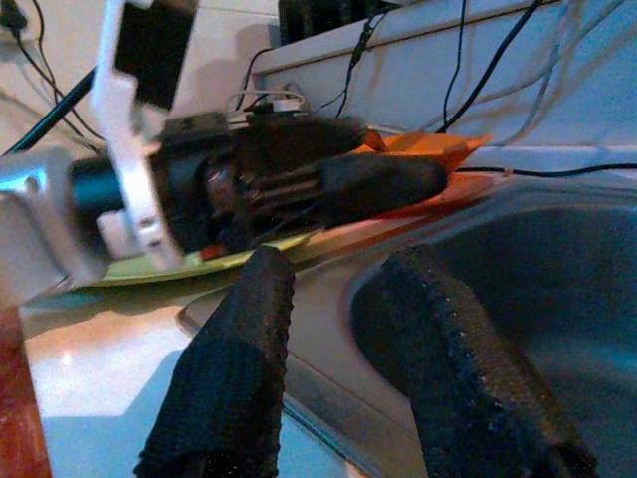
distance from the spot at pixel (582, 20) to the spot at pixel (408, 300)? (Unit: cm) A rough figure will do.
47 cm
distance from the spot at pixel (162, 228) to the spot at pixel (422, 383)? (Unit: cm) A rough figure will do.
12 cm
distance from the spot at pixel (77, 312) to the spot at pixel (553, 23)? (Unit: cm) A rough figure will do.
52 cm
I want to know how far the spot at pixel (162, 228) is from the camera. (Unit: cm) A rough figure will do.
15 cm
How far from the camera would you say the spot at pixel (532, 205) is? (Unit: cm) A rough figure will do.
39 cm
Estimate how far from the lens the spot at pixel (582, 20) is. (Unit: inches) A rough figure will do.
16 in
